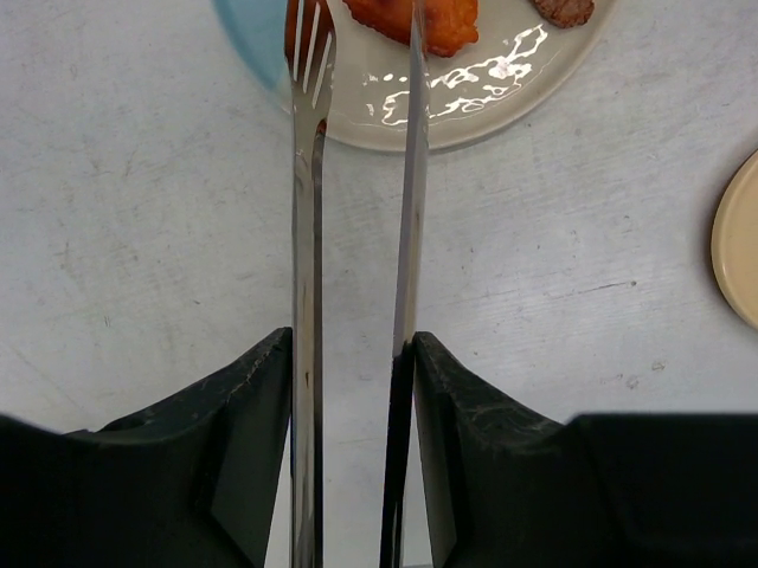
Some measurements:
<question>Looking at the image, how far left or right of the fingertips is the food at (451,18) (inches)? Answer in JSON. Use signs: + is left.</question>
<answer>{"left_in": -1.6}</answer>
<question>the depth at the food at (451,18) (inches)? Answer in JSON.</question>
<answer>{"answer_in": 8.2}</answer>
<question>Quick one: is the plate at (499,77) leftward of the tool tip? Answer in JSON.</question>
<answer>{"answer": false}</answer>
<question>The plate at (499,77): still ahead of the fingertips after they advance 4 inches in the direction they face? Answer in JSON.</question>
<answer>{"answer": true}</answer>
